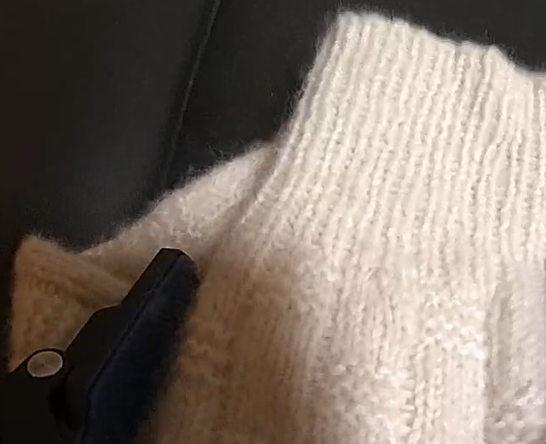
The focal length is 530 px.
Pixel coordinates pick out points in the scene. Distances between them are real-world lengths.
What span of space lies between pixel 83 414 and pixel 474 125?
0.365 ft

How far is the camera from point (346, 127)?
0.430 feet

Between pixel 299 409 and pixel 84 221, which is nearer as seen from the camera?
pixel 299 409

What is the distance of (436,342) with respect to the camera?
103mm

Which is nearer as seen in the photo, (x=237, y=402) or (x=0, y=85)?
(x=237, y=402)

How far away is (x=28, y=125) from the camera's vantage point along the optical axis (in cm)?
18.2

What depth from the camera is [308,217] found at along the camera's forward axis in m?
0.12

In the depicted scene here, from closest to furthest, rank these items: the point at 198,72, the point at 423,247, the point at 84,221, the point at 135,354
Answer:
the point at 135,354
the point at 423,247
the point at 84,221
the point at 198,72

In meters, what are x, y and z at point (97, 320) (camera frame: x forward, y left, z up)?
(0.095, 0.034, -0.019)

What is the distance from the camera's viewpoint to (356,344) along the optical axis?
0.343 feet

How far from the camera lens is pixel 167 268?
0.358 feet

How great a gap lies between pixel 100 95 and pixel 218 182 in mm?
81

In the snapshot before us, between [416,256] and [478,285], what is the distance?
1.5cm

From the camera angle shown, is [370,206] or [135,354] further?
[370,206]

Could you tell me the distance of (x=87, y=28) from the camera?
0.20 metres

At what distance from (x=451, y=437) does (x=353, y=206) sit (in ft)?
0.18

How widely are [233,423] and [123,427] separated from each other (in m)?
0.02

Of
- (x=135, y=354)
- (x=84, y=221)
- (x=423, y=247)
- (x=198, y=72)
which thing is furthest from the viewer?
(x=198, y=72)

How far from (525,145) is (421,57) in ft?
0.13

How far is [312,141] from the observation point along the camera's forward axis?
0.431 feet

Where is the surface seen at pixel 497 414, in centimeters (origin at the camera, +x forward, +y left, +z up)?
(9.6, -4.3, -4.2)

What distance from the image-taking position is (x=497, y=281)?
10.8 centimetres

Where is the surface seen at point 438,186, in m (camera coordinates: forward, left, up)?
(0.120, -0.039, 0.008)
